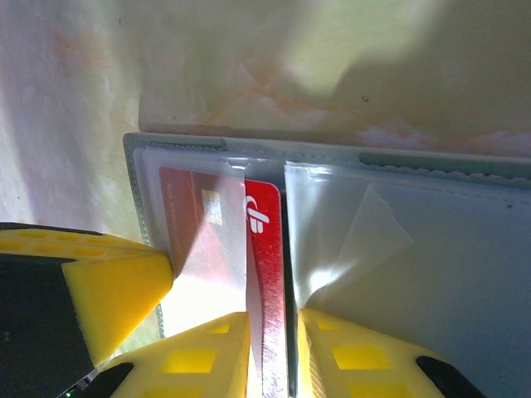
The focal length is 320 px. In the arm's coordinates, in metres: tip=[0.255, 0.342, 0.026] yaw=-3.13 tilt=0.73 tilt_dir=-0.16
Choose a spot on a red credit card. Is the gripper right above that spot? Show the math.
Red credit card: at (267, 249)
Spot straight below the gripper: (283, 317)
Error right in the picture ≈ -0.006 m
Error up in the picture ≈ 0.021 m
Picture right, in the arm's axes = (cos(yaw), sin(yaw)) = (cos(-3.13), sin(-3.13)) = (-1.000, -0.012)
Picture up, in the arm's axes = (-sin(yaw), cos(yaw)) = (0.012, -1.000)
Move = error right × picture right + error up × picture up = -0.006 × (-1.000, -0.012) + 0.021 × (0.012, -1.000) = (0.006, -0.021) m
Target = tip + move = (0.255, 0.342) + (0.006, -0.021) = (0.261, 0.321) m
Distance to move = √(0.006² + (-0.021)²) = 0.022 m
Lined up (within 0.02 m)? 0.022 ≥ 0.02, so no
